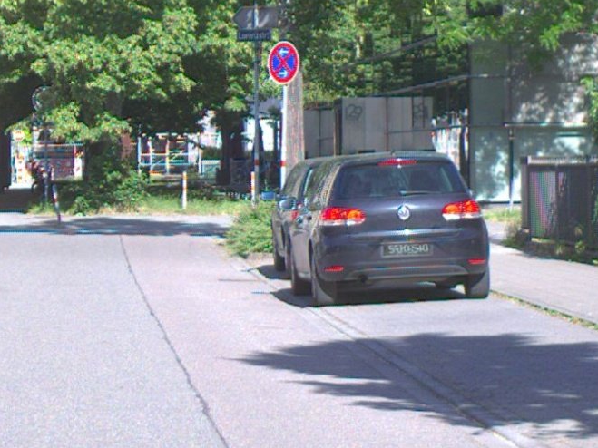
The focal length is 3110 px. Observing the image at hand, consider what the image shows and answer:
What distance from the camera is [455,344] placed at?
23.8 meters

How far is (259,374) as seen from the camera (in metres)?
20.8

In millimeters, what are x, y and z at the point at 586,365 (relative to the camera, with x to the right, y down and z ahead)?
(1943, 946, 21206)

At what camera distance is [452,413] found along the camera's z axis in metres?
18.0

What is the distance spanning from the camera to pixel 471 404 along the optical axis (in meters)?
18.7

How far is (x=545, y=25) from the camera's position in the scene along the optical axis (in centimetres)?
6737

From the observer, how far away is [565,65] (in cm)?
6949

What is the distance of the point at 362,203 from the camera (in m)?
30.4

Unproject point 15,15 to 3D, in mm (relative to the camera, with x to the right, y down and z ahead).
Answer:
(-6469, -4732, 70836)

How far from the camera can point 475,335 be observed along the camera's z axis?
24.6 metres

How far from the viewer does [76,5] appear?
6742cm
